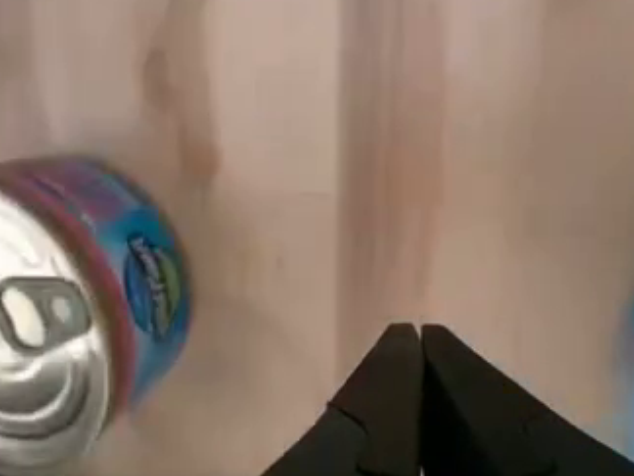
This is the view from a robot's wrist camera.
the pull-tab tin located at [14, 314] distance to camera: 17.4 cm.
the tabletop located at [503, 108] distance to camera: 15.5 cm.
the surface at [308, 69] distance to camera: 17.0 cm.
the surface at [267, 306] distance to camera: 19.6 cm.
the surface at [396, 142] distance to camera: 16.7 cm.
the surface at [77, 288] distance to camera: 16.4 cm.
